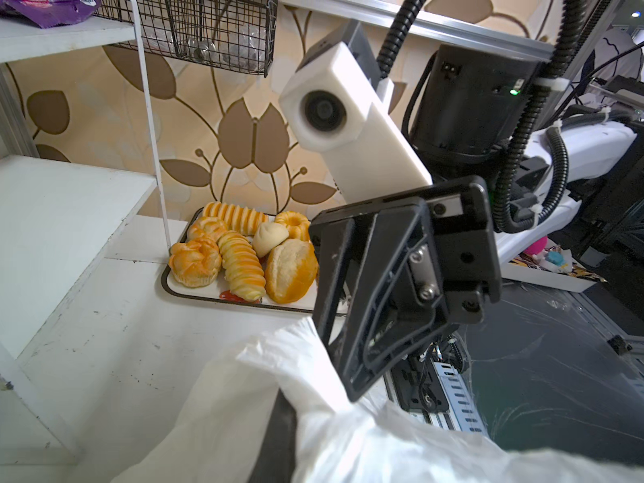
[request] How distant is the spot at pixel [110, 135] from the spot at pixel [466, 130]? (in cm) Return JSON.
[reply] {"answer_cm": 65.3}
[request] What is the depth value of the spot at pixel [382, 186]? (in cm) Return JSON.
[reply] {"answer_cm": 15.7}
[request] Of the two, the spot at pixel [451, 348] and the spot at pixel [603, 147], which one is farther back? Return JSON.
[reply] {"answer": "spot at pixel [451, 348]"}
[request] What's the camera depth reading for the spot at pixel [503, 59]? (in cm) Return JSON.
[reply] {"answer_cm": 15.9}
[request] For my depth test, please say which of the spot at pixel [466, 130] and the spot at pixel [148, 300] is the farther object. Return JSON.
[reply] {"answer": "spot at pixel [148, 300]"}
